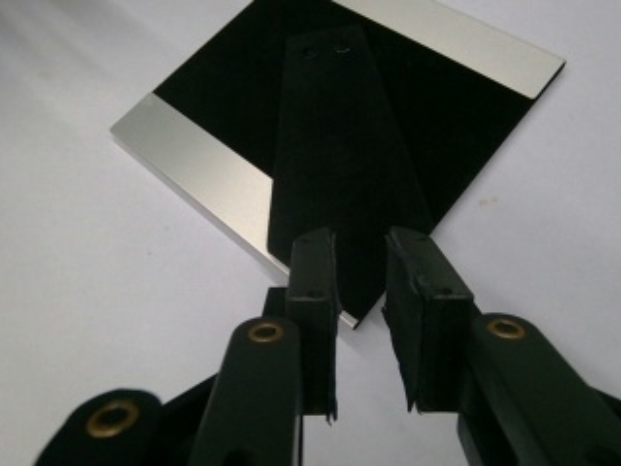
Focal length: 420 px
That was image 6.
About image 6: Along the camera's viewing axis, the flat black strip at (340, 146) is 19 centimetres out.
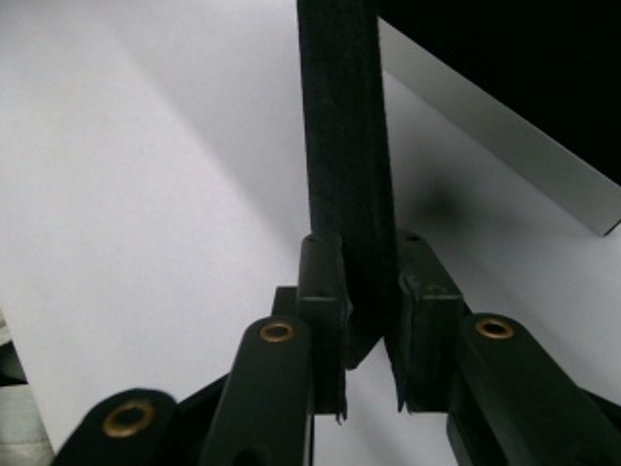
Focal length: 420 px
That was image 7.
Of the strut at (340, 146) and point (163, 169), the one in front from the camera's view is the strut at (340, 146).
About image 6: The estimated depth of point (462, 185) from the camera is 18 centimetres.
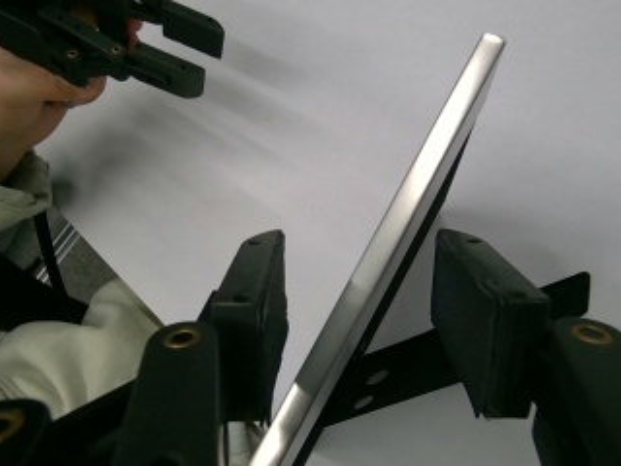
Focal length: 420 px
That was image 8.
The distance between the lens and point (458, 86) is 10 centimetres.
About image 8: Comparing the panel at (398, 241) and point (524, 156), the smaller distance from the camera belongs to the panel at (398, 241).
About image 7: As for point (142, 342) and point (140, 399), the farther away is point (142, 342).
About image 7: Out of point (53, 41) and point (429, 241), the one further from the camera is point (53, 41).
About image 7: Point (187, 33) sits 21 centimetres from the camera.
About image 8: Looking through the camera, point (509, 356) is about 7 centimetres away.
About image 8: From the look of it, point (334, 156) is 30 centimetres from the camera.
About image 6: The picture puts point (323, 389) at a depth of 7 centimetres.
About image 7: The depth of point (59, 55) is 23 centimetres.
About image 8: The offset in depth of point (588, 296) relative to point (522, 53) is -5 centimetres.
